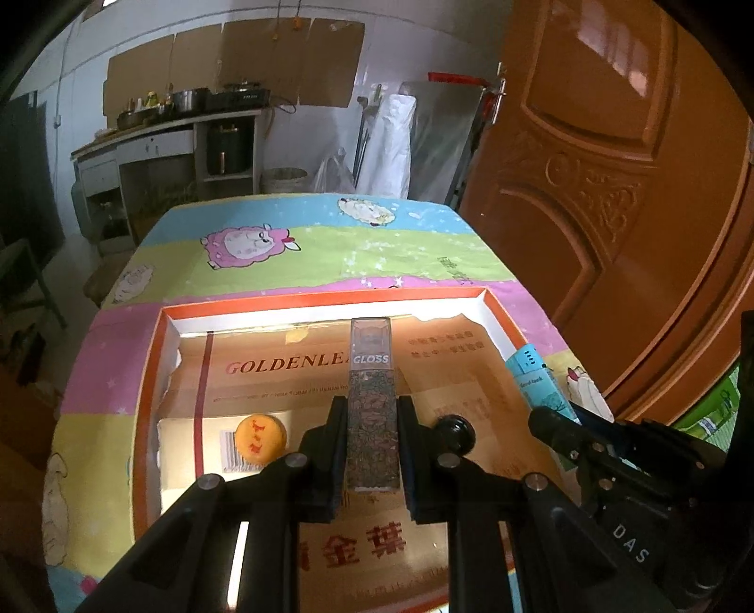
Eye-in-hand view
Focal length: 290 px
Query: Is the shallow orange-rimmed box seen at (325, 298) closer to the camera than the orange cap seen at (260, 436)? Answer closer if so, farther if not.
Result: farther
Query: Which horizontal direction must the orange cap seen at (260, 436) itself travel to be centred in the picture?
Result: right
Query: Destination is the shallow orange-rimmed box seen at (325, 298). Moving the GLOSS tube there: closer to the camera or farther from the camera?
Result: farther
Query: Which way in the image, up or down, should the robot move the shallow orange-rimmed box seen at (325, 298) to put it at the orange cap seen at (260, 436)?
Result: down
Query: With the shallow orange-rimmed box seen at (325, 298) as the fixed target, is the GLOSS tube moved down or up in the image?
Result: up
Query: Is the width of the GLOSS tube larger than 0.04 m? Return a boolean.
Result: false
